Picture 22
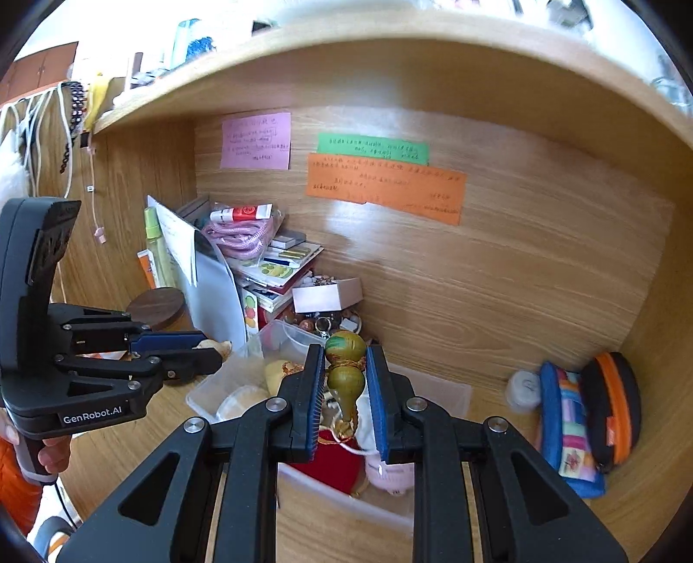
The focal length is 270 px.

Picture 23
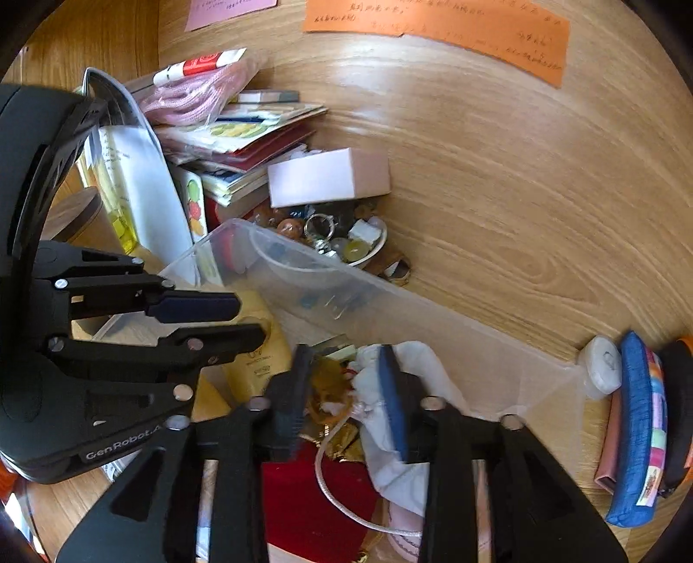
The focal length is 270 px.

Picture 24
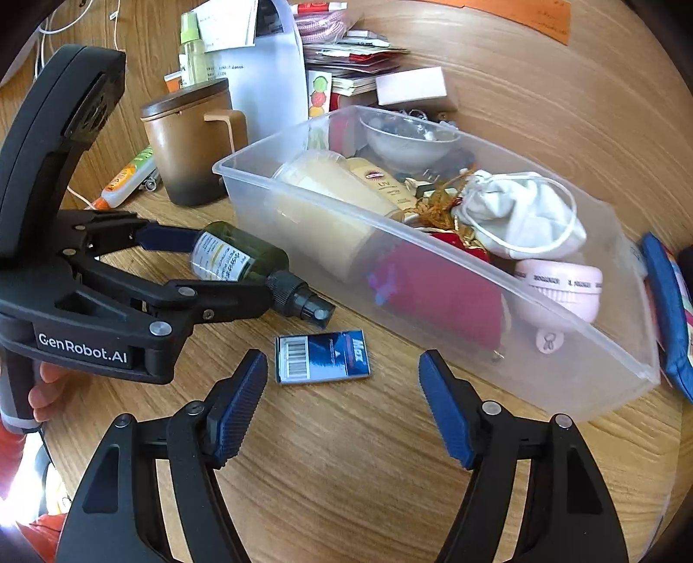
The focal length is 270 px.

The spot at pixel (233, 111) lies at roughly 16.4 centimeters from the camera.
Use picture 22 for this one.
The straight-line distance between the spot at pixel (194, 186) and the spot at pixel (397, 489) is 57.2 centimeters.
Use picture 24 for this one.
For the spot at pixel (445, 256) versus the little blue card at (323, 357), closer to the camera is the spot at pixel (445, 256).
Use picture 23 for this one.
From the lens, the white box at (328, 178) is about 16.4 centimeters away.
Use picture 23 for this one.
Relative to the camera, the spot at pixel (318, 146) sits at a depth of 22.5 centimeters.
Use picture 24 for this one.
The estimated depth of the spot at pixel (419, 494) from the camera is 9.6 centimeters.
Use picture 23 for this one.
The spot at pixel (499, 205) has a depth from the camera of 18.3 centimeters.
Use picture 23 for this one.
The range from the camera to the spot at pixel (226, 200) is 17.2 centimeters.
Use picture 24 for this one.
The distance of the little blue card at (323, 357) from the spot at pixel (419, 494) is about 8.8 centimeters.
